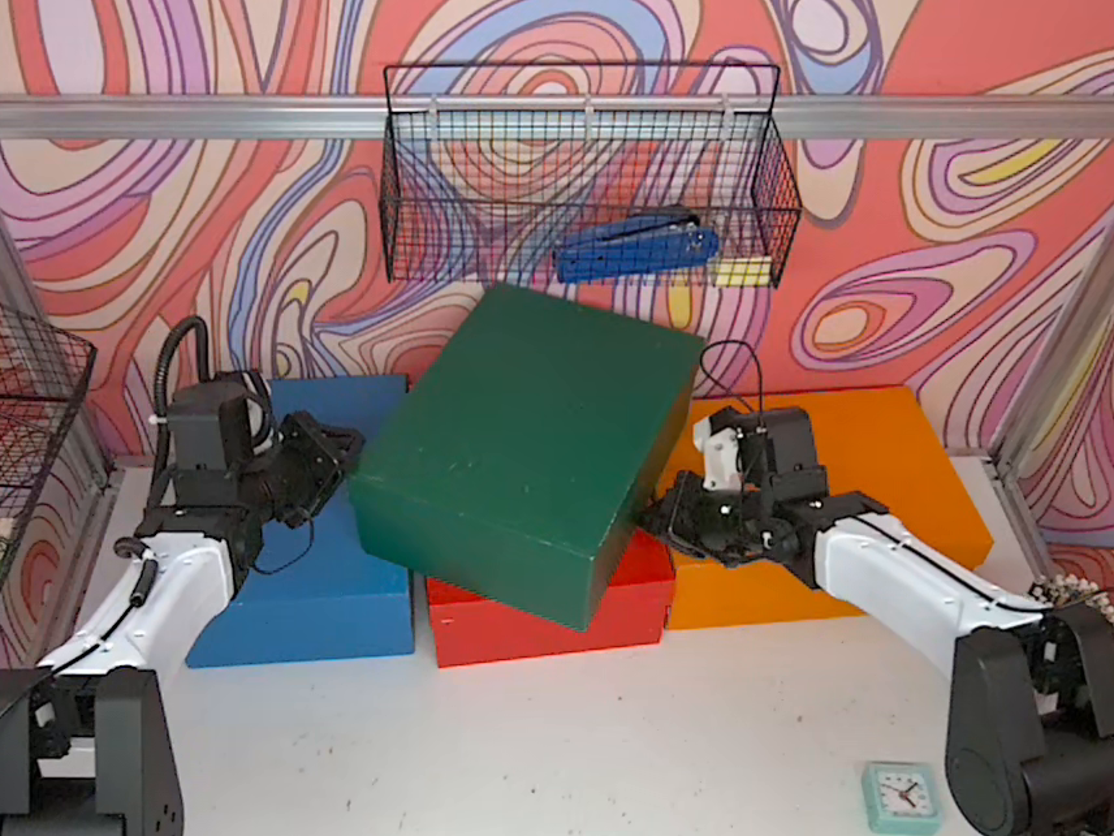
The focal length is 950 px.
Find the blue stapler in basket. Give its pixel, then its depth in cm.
(643, 244), 83.1 cm
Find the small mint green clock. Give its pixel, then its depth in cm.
(902, 805), 91.1 cm
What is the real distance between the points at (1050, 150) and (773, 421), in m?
0.474
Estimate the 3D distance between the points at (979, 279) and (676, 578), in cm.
49.8
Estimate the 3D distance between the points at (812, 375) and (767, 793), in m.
0.527
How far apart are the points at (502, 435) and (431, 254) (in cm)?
26.6
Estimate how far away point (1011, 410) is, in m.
1.224
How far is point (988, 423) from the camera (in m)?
1.246
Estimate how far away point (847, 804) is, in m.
0.939
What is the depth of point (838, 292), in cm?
109.1
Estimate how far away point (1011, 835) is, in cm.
55.8
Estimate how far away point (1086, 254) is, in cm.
104.8
